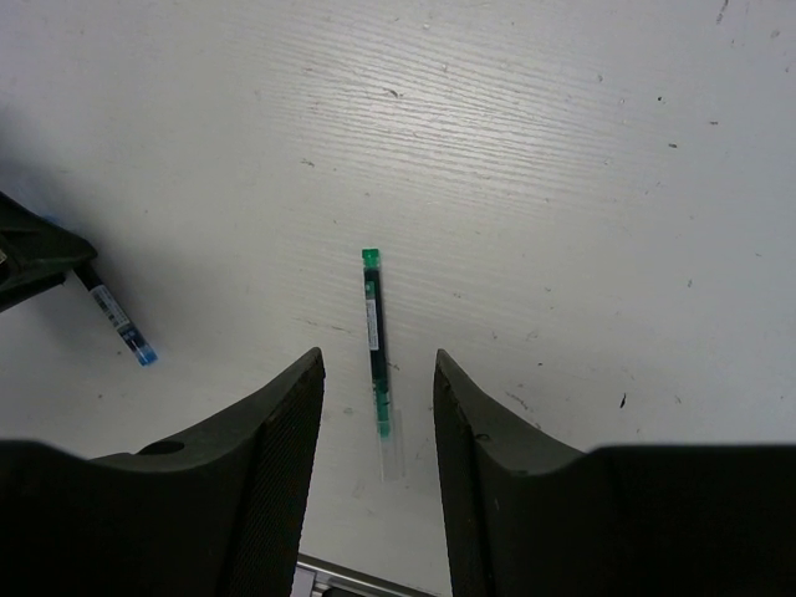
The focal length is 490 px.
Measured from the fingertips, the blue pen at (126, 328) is 22.9 centimetres away.
